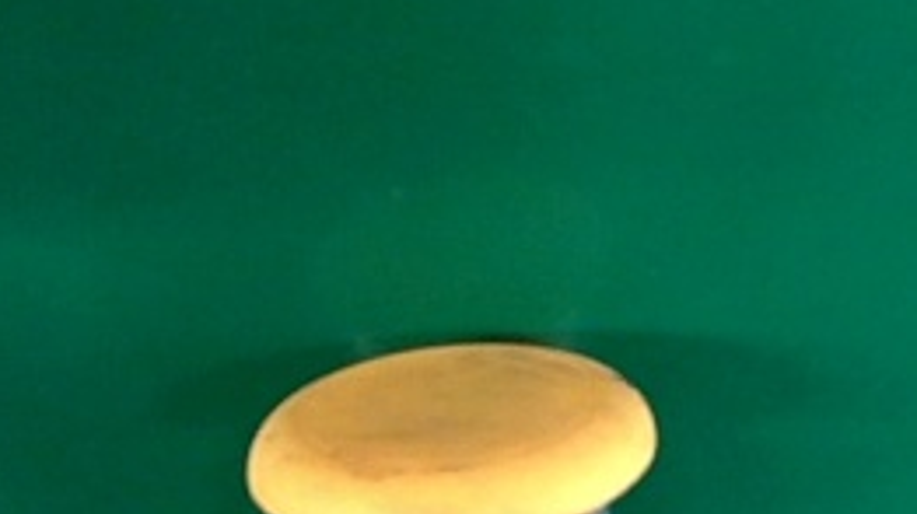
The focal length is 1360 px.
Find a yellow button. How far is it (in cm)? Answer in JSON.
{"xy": [442, 459], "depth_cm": 12.8}
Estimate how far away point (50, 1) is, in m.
0.137
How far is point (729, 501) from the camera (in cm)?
16.0
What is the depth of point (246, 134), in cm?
14.3
